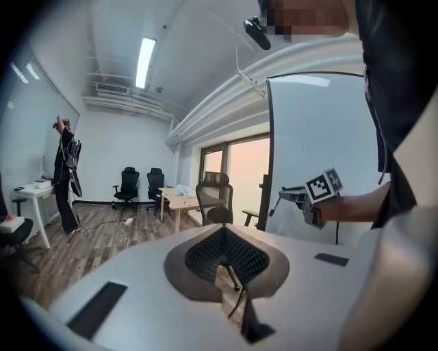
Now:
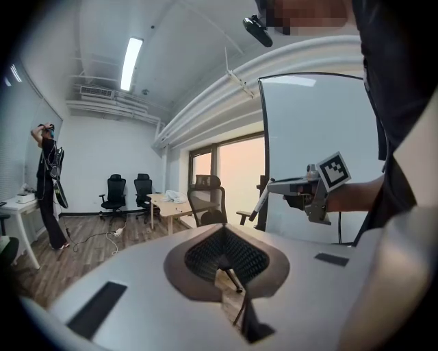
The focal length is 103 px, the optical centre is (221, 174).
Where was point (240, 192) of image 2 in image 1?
[248, 191]
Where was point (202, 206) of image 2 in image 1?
[210, 202]
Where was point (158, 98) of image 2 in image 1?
[172, 96]
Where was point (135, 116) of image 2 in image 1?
[150, 113]
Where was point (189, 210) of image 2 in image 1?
[197, 204]
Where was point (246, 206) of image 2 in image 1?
[253, 204]
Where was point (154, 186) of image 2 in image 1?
[166, 180]
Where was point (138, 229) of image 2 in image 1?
[148, 220]
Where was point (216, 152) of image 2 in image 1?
[227, 150]
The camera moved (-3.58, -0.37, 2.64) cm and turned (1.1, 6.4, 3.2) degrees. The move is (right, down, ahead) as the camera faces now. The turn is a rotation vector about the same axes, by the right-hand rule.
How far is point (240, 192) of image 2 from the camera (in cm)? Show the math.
Match in image 1: (248, 191)
Lens distortion: small
Without the rotation = (248, 191) rotated by (-1.1, -6.4, -3.2) degrees = (237, 191)
Shift in x = 237 - 240 = -3 px, too small to triangulate
Depth by eye: about 167.2 cm
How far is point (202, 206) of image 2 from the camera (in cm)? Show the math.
Match in image 1: (210, 202)
Lens distortion: small
Without the rotation = (210, 202) rotated by (-1.1, -6.4, -3.2) degrees = (200, 206)
Shift in x = 200 - 202 = -2 px, too small to triangulate
Depth by eye: about 110.6 cm
